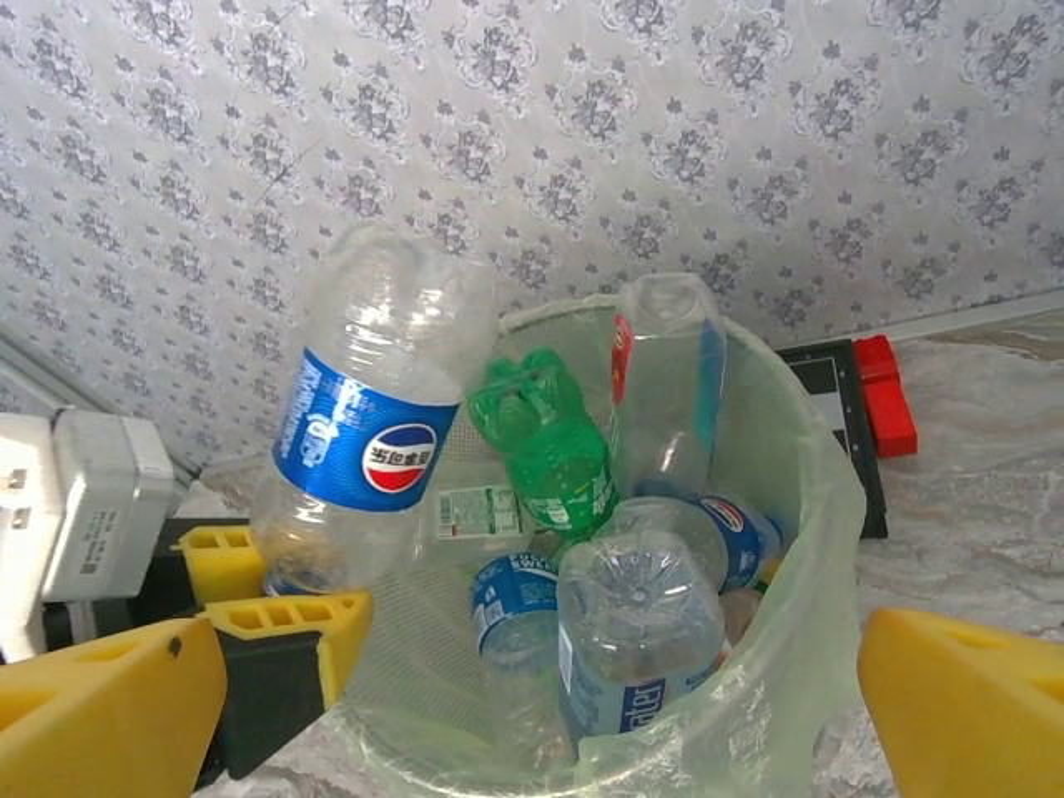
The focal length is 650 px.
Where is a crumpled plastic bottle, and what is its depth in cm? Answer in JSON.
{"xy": [557, 449], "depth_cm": 35.6}
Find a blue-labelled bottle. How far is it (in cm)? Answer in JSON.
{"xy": [358, 436], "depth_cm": 20.6}
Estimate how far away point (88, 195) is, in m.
0.634
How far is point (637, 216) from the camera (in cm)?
59.1
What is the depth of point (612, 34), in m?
0.477
